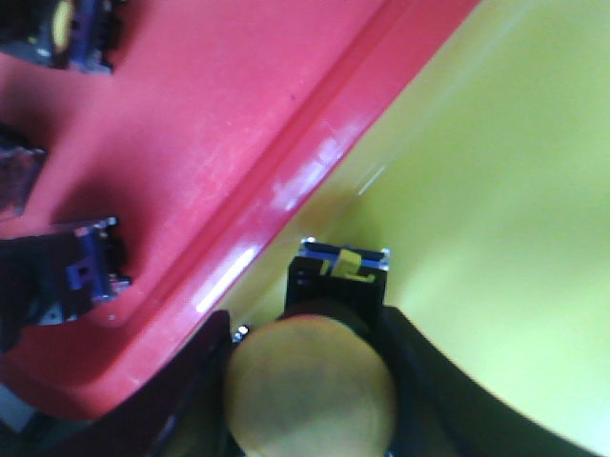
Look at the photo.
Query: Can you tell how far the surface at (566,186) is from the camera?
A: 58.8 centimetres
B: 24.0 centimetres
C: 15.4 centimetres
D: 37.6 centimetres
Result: C: 15.4 centimetres
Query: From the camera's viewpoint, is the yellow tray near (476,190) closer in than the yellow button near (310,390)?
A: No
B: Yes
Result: A: No
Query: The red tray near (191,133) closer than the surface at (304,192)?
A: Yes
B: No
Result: B: No
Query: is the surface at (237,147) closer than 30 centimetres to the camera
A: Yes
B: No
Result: A: Yes
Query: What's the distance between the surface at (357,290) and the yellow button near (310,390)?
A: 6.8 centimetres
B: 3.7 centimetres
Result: B: 3.7 centimetres
